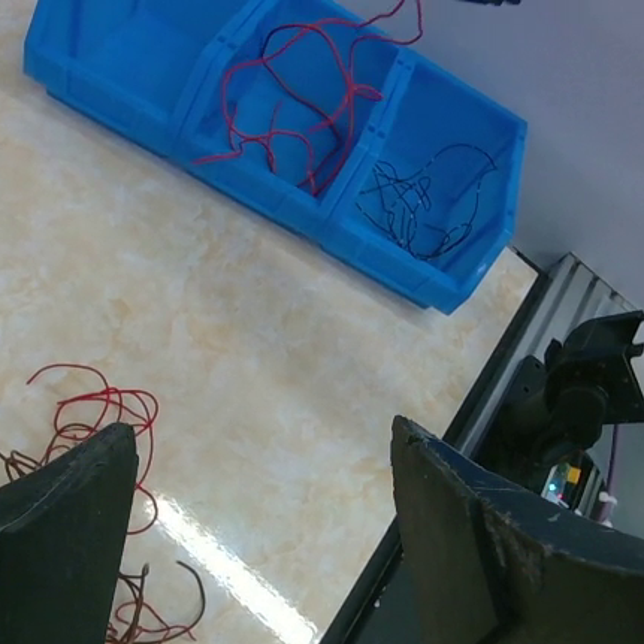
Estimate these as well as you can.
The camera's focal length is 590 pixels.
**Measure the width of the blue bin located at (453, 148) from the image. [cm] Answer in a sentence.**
The width of the blue bin located at (453, 148) is 15.1 centimeters.

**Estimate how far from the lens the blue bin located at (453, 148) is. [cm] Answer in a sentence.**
The distance from the camera to the blue bin located at (453, 148) comes out to 66.5 centimeters.

